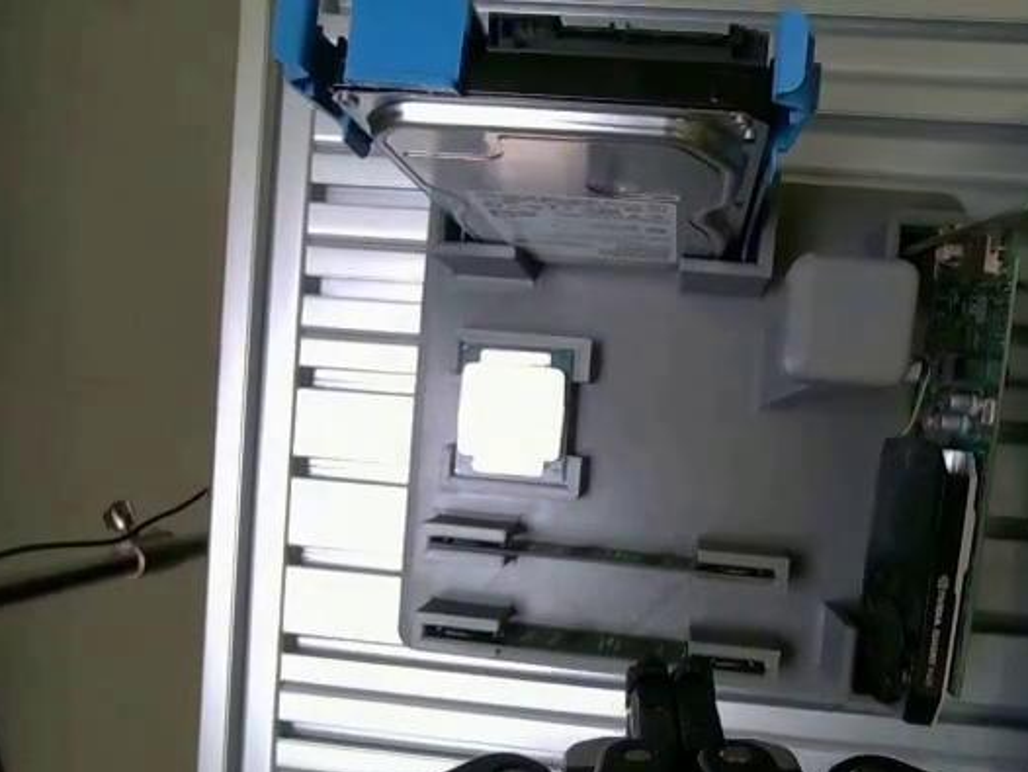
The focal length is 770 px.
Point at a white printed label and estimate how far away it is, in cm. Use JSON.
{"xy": [550, 225], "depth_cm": 25.3}
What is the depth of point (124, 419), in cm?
126.4
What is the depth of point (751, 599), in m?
0.315
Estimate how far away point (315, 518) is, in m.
0.339
